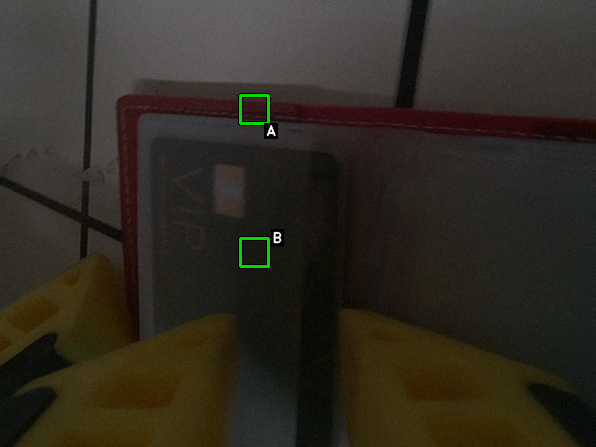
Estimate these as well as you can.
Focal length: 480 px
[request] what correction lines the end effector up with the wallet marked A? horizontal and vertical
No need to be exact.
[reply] left 1 cm; up 3 cm
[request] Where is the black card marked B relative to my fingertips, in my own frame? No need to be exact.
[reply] left 1 cm; up 1 cm; forward 2 cm
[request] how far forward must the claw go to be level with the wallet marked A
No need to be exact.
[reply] 3 cm
